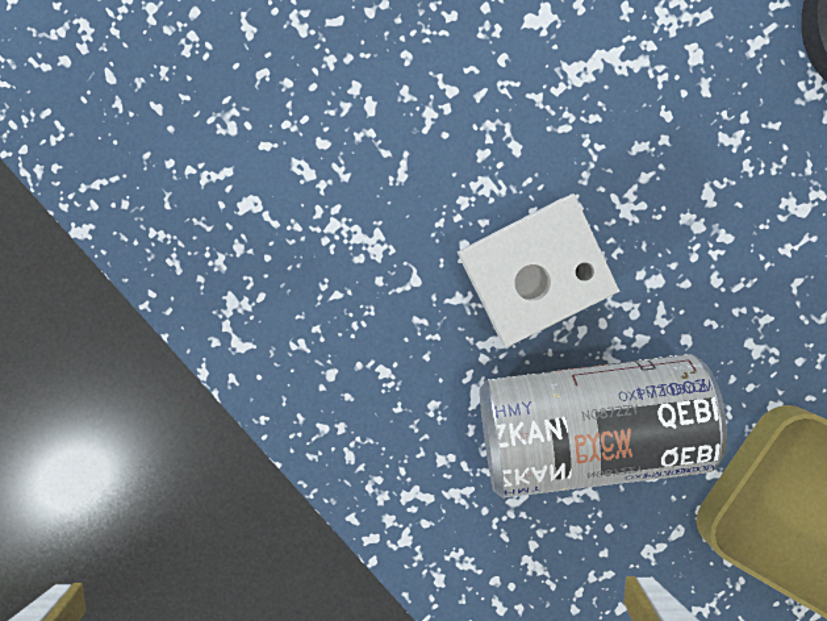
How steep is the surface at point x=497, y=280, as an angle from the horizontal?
Approx. 0 degrees.
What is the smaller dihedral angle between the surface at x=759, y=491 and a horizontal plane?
Approx. 0 degrees.
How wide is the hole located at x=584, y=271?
Approx. 1.0 cm.
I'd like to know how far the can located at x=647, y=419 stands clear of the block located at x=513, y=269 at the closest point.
Approx. 1.8 cm.
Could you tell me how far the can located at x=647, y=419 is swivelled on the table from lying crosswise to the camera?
Approx. 8 degrees.
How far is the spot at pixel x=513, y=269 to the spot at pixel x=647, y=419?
Approx. 10.4 cm.
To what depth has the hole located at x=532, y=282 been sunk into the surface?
Approx. 1.3 cm.
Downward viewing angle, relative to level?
Approx. 85 degrees.
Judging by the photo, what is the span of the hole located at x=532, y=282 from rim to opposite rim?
Approx. 1.9 cm.
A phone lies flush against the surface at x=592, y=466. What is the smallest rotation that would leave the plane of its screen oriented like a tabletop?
Approx. 24 degrees.
